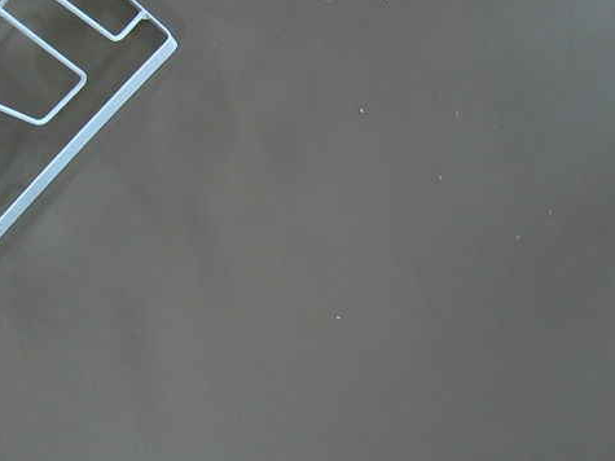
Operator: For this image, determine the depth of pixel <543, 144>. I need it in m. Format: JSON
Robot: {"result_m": 0.374}
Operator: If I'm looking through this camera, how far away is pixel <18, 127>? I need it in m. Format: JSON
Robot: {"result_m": 0.400}
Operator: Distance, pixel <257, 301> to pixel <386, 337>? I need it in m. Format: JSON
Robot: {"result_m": 0.083}
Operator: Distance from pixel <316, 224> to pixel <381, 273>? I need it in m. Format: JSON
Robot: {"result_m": 0.051}
